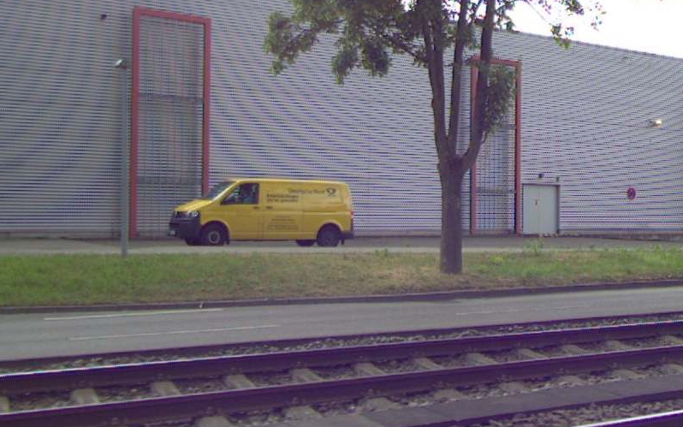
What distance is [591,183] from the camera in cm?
4028

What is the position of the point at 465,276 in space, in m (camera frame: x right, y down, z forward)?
(2.68, 1.31, 17.99)

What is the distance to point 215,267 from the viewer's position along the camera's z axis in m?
17.5

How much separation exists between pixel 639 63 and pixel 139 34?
25080mm

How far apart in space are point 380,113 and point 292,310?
70.8 ft

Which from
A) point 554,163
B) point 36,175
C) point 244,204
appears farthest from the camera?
point 554,163

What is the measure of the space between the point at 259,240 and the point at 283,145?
10238 millimetres

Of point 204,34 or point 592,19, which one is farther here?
point 204,34

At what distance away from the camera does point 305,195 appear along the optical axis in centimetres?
2453

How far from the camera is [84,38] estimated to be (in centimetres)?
2930

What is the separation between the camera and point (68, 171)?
29.1 meters

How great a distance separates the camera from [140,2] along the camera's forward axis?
29.5m

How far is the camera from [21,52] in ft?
93.1

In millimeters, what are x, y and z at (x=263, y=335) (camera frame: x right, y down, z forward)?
(-919, 1417, 10350)

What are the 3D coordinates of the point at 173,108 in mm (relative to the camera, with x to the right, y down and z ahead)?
(-5873, -3604, 30611)

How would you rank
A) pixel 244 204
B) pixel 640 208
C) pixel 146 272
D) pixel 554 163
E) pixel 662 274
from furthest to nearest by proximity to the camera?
pixel 640 208 > pixel 554 163 > pixel 244 204 > pixel 662 274 > pixel 146 272

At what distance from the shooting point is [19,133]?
93.0 feet

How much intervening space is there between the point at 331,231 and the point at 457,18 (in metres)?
8.23

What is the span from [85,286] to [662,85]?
3494 centimetres

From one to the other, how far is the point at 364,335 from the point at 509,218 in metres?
29.4

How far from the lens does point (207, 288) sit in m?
16.3

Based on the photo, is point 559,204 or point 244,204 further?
point 559,204

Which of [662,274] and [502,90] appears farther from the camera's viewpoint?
[662,274]
